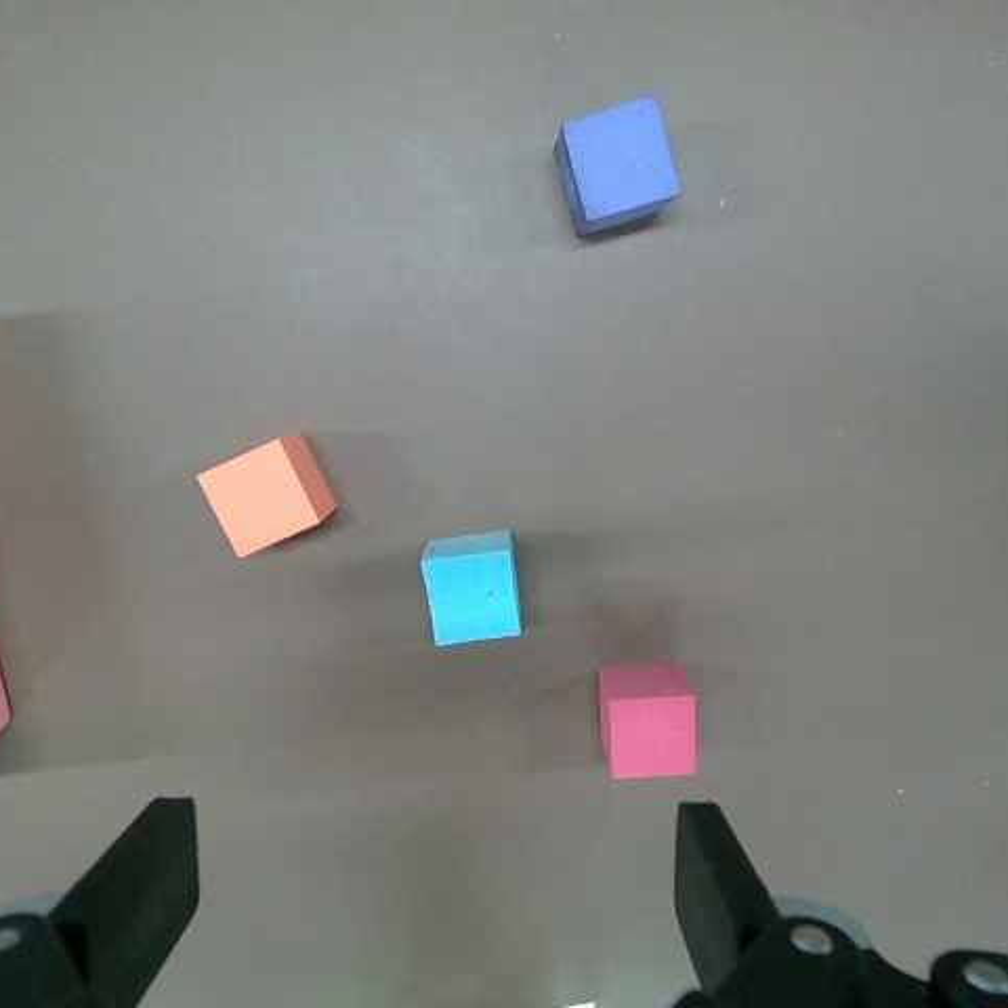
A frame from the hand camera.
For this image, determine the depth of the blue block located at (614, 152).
About 0.483 m.

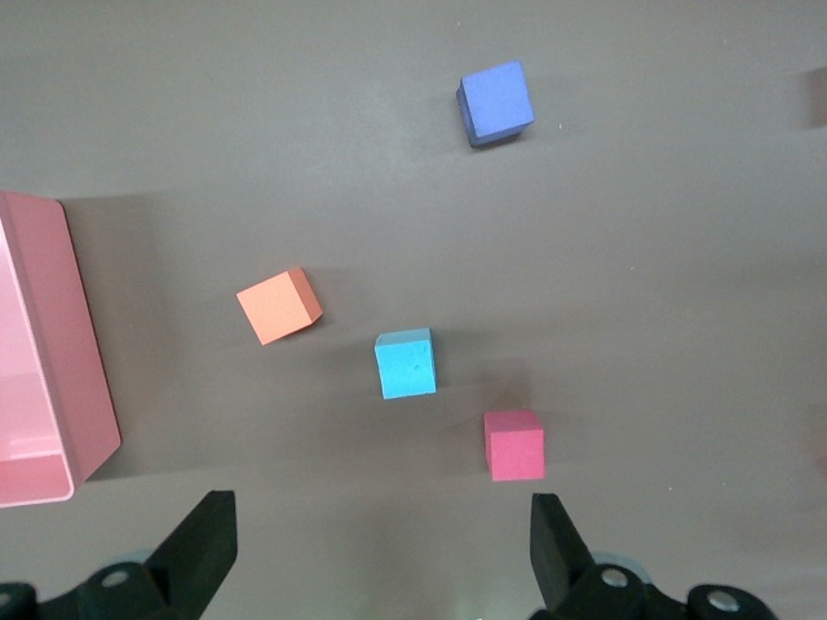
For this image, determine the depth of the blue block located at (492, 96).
About 0.483 m.

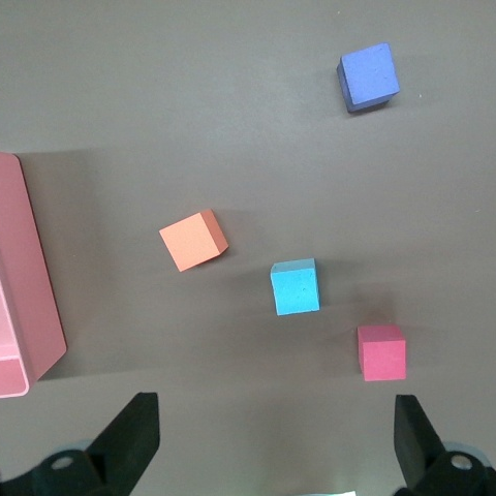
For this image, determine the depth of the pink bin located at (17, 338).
About 0.503 m.

